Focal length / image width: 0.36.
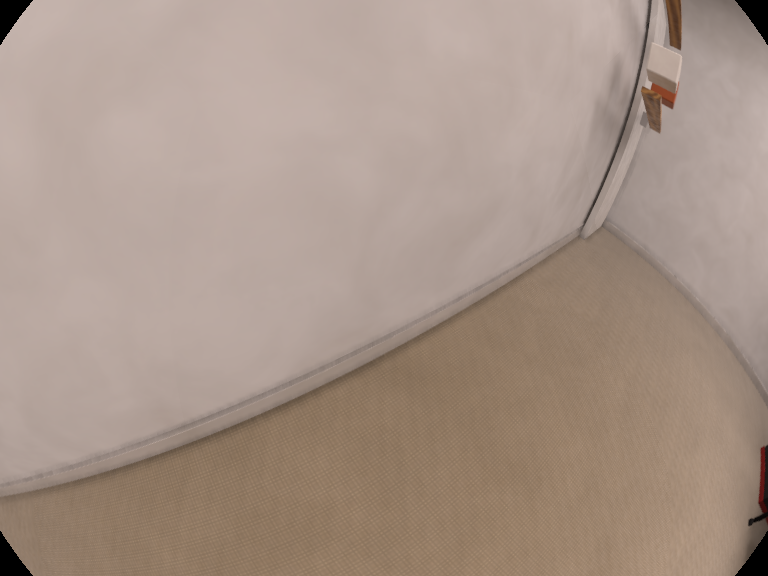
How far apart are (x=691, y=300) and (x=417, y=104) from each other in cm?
345.4

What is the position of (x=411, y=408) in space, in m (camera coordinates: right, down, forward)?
(0.092, 0.402, 0.850)

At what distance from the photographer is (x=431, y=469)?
2.294 ft

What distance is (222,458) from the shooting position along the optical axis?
24.71 inches

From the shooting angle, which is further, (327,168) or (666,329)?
(666,329)

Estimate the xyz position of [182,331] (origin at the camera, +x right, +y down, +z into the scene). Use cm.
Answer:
(-40.5, 8.7, 44.2)

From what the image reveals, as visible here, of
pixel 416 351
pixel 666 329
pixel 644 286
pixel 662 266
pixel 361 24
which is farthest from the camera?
pixel 662 266

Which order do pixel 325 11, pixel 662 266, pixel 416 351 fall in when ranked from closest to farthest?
pixel 325 11 → pixel 416 351 → pixel 662 266

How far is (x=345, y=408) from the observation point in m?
0.827

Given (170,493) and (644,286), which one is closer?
(170,493)

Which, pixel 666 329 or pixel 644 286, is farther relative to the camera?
pixel 644 286

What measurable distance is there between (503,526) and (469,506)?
0.141 m

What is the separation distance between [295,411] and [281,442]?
0.117 metres

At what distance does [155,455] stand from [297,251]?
2.826ft

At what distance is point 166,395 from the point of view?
497 mm

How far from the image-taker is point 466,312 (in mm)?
1199

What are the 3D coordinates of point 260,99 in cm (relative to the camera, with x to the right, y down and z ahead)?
(-17.3, -26.5, 29.3)

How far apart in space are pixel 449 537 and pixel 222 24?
1172mm

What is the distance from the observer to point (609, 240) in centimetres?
213.6

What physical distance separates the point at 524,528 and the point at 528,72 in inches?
53.16

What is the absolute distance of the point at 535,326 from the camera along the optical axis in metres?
1.175

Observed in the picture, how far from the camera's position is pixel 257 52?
242 mm

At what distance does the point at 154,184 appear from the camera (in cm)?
27.0
